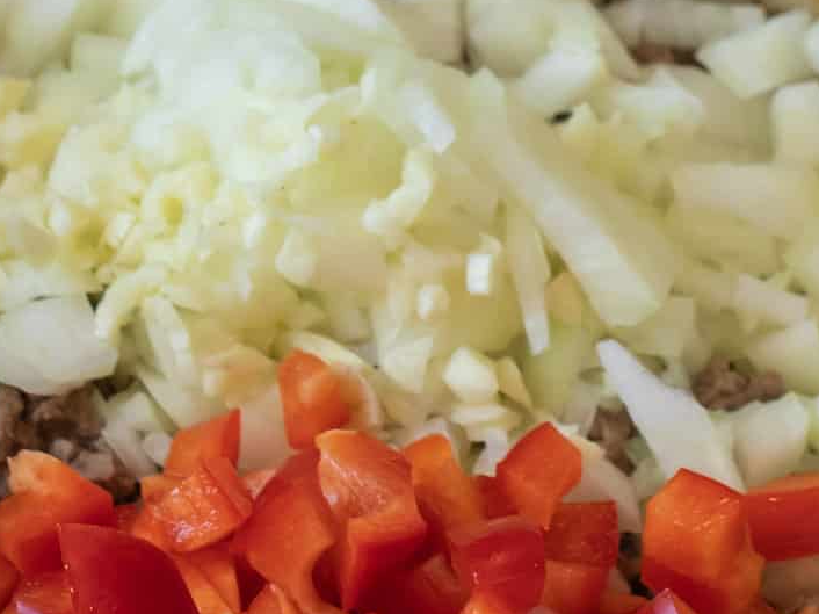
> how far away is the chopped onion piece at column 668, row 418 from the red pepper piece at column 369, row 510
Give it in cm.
6.5 cm
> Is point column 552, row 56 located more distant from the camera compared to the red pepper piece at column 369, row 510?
yes
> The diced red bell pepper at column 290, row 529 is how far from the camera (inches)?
16.1 in
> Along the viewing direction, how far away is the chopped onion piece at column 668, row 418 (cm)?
45.2 cm
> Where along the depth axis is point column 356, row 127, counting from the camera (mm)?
466 mm
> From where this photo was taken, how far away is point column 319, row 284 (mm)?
460 mm
